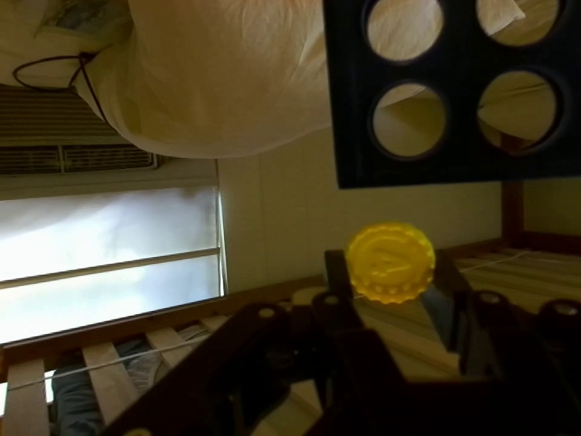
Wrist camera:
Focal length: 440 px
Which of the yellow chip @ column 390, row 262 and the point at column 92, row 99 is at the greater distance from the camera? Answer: point at column 92, row 99
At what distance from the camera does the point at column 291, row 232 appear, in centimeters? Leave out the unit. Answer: 139.9
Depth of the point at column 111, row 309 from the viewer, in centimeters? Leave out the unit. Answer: 117.8
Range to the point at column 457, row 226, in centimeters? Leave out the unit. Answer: 174.2
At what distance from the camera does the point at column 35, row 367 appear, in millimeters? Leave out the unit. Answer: 997
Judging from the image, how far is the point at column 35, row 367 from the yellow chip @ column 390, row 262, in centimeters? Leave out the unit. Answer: 107.7
